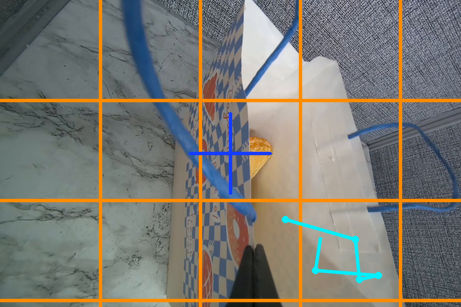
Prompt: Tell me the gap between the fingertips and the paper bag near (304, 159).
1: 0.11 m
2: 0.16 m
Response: 2: 0.16 m

